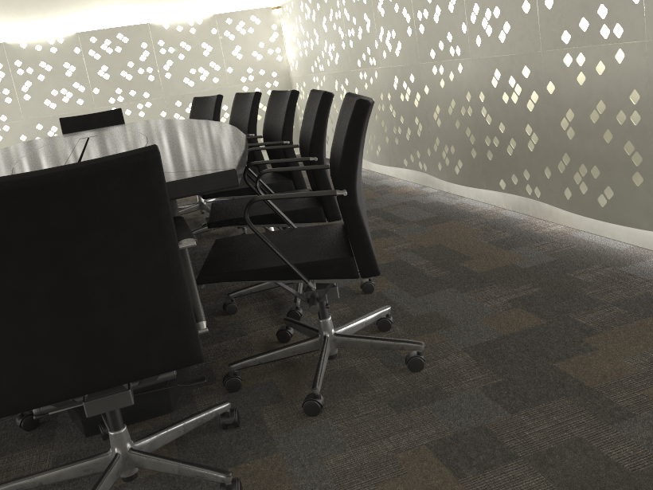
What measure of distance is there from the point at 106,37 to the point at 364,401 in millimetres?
5264

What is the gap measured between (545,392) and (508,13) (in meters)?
1.85

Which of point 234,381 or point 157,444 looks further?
point 234,381

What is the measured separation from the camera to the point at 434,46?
12.2 ft

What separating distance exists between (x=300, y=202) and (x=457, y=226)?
1072 millimetres

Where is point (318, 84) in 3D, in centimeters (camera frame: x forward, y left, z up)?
(595, 7, 136)

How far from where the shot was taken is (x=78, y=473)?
1.59m

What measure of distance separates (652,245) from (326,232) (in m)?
1.30

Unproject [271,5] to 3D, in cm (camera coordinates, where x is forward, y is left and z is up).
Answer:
(667, 52, 226)

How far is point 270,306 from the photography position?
2.68 meters

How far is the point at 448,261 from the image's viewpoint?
111 inches

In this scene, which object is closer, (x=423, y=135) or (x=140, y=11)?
(x=423, y=135)

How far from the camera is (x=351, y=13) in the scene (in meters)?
4.76

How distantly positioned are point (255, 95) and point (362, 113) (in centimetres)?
210

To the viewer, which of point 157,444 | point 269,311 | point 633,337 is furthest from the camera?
point 269,311

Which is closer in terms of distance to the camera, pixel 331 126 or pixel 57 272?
pixel 57 272

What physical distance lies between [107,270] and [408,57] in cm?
303

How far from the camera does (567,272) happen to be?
8.13ft

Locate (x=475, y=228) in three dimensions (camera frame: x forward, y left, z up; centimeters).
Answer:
(326, -69, 8)

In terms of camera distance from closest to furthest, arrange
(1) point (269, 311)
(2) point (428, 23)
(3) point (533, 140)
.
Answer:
1. (1) point (269, 311)
2. (3) point (533, 140)
3. (2) point (428, 23)

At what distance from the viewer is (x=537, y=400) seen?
167 centimetres

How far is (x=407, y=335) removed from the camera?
7.19 ft

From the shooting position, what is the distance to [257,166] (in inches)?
148
